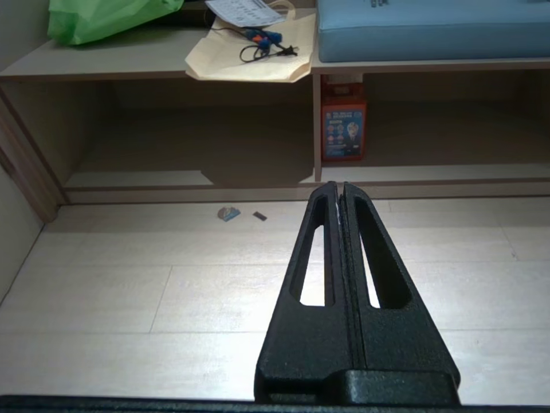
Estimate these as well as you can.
> Please tell me the depth of point (132, 262) as seen from the camera. In centimetres, please. Round it. Leave out the unit.
105
> depth of point (111, 195)
In centimetres, please. Round it. Leave out the unit.
121
> Tell me the distance from the viewpoint to point (89, 355). In centimetres, please. Round it. Leave out the unit.
86
> Along the viewing direction, how far away is point (525, 122) in centimetres? Round it. Leave out the unit.
125
> Using depth, how far is point (181, 63) from point (209, 131) in centimetres? Round it. Leave out the unit.
41
